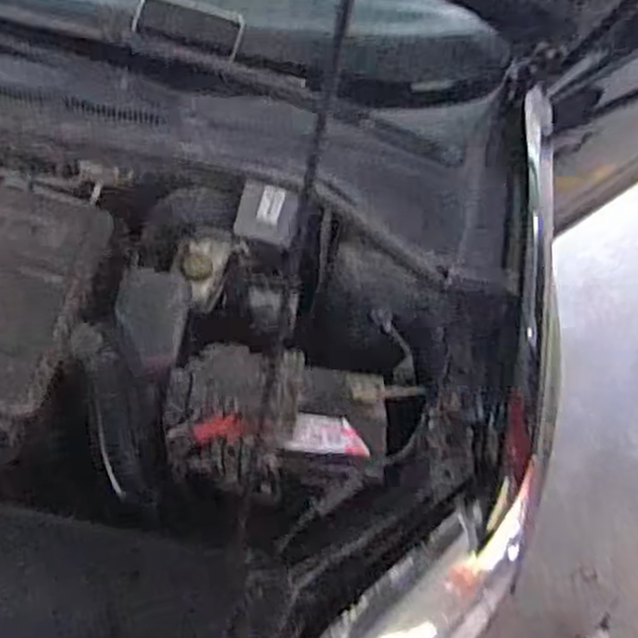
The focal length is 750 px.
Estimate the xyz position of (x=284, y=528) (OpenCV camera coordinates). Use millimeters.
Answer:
(-42, 250, 893)

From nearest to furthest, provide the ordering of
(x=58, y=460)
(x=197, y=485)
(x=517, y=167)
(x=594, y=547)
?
(x=197, y=485) < (x=58, y=460) < (x=517, y=167) < (x=594, y=547)

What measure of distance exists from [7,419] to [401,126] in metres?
0.705

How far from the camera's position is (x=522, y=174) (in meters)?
1.196

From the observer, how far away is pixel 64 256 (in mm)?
1033

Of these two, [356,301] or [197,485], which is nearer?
[197,485]

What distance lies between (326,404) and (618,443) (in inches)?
44.11

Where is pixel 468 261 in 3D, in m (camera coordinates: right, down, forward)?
(0.210, -0.081, 1.105)

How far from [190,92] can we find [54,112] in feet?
0.728

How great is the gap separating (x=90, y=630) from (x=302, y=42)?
859 millimetres

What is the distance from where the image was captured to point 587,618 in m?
1.675

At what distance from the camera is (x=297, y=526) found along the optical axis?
89.4cm

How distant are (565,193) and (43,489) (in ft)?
4.949

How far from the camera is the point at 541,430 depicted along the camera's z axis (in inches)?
42.78

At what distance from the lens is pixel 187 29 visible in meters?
1.152

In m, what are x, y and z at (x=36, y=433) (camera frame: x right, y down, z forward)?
(-0.425, 0.172, 1.091)

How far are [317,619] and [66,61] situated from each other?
0.863m

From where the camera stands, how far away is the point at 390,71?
1133mm

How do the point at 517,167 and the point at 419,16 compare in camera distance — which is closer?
the point at 419,16

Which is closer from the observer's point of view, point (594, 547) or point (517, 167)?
point (517, 167)

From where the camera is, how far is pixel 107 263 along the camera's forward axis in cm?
107.7

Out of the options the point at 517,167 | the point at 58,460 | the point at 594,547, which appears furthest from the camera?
the point at 594,547

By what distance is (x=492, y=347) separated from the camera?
41.04 inches
